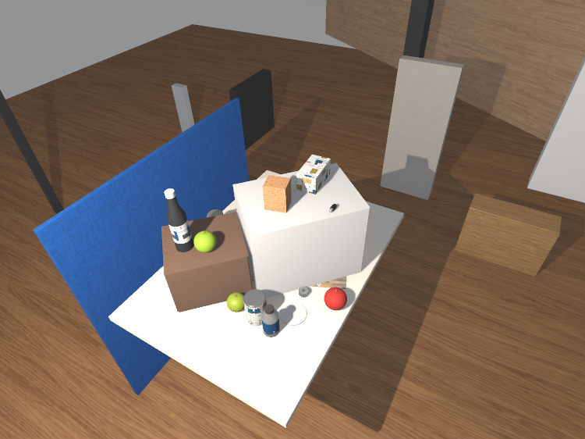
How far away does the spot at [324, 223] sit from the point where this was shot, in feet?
around 4.1ft
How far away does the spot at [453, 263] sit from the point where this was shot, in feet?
around 8.1ft
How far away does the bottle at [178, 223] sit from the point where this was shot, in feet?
around 4.0ft
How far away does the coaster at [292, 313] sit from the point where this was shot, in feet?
around 4.4ft
